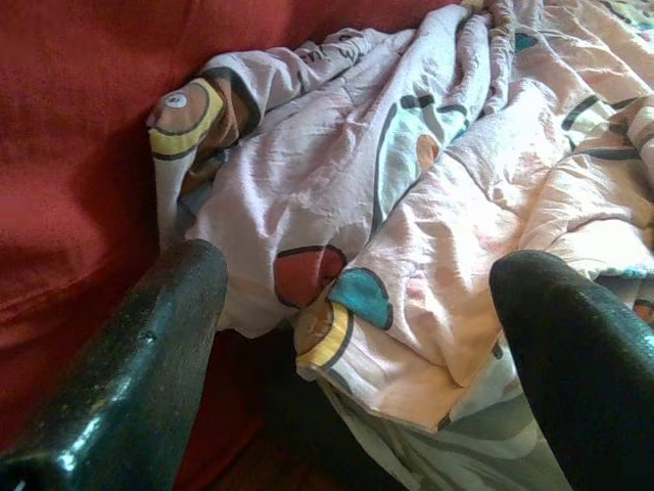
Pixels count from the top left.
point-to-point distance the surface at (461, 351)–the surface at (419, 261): 6.7 cm
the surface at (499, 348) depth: 22.6 cm
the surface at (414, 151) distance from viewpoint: 32.8 cm
